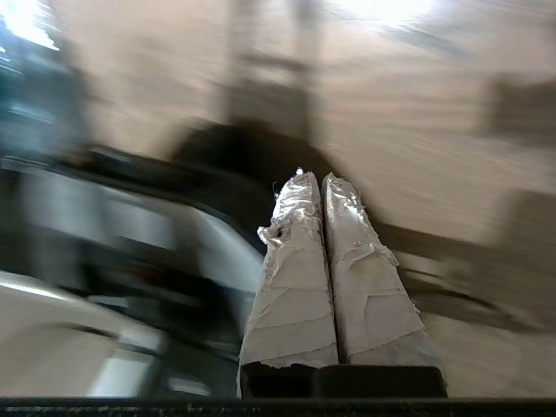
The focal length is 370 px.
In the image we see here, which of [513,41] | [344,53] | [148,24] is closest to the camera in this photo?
[513,41]

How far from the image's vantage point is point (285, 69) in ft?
1.736

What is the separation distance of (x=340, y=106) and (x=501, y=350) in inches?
19.68

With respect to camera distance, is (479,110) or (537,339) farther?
(537,339)

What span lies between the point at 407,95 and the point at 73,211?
45.1 centimetres

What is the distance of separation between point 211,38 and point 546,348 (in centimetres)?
71.6

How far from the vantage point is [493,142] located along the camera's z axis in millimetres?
457

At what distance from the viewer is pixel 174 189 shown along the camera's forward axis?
16.11 inches

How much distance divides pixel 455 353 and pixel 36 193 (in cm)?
72.6

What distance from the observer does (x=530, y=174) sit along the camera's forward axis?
17.99 inches

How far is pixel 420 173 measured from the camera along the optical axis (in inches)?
20.49

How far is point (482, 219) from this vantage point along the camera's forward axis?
0.516 metres

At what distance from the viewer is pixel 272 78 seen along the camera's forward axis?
1.790 ft

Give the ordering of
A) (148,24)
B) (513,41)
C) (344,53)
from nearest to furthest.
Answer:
(513,41), (344,53), (148,24)

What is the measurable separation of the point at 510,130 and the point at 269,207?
306mm

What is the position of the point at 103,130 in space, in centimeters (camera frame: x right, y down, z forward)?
(-35.1, -15.9, 76.5)

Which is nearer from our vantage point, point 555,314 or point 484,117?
point 484,117

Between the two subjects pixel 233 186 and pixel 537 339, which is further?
pixel 537 339

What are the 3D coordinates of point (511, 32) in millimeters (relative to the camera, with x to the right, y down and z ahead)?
(252, -191, 394)

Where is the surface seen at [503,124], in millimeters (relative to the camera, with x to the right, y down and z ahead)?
(273, -102, 442)

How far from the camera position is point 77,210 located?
0.477 m

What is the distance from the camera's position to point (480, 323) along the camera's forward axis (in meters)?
0.615

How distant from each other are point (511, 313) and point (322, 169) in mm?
374
